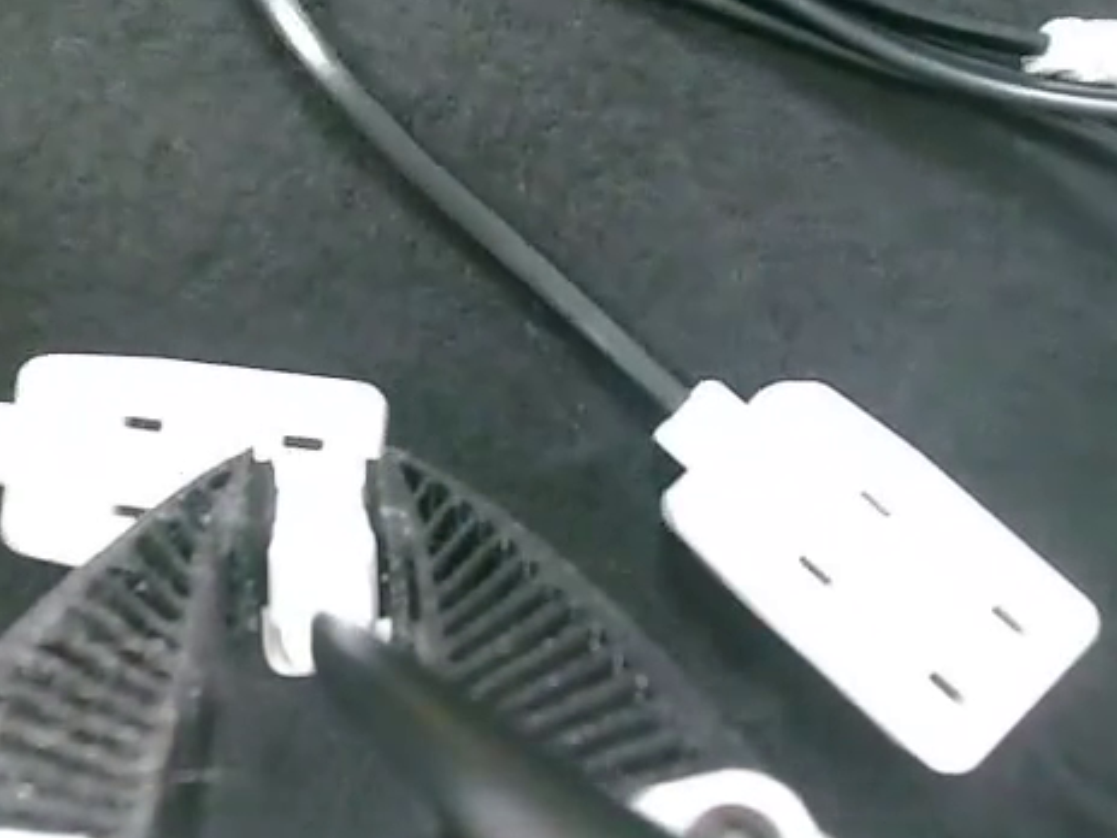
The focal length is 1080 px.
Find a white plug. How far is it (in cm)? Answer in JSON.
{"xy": [865, 557], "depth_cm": 14.0}
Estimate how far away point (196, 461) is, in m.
0.14
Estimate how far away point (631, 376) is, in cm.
16.1
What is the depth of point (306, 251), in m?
0.16
